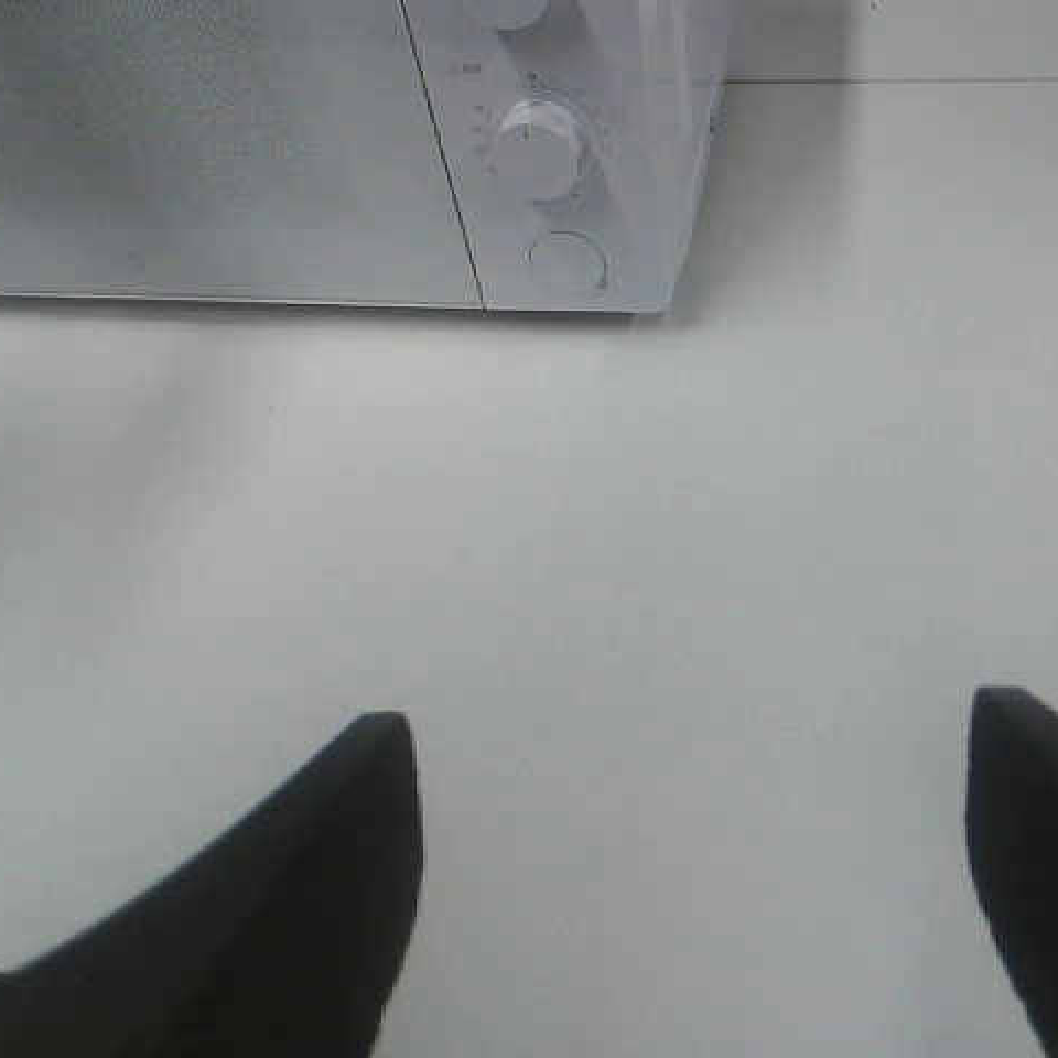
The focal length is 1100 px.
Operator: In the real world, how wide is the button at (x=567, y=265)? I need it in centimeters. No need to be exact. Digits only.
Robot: 3
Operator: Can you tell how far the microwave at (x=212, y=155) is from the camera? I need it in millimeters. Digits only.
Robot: 481
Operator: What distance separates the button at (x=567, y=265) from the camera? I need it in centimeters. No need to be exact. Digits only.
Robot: 50
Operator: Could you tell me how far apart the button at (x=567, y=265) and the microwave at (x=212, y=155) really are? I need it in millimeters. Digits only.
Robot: 158
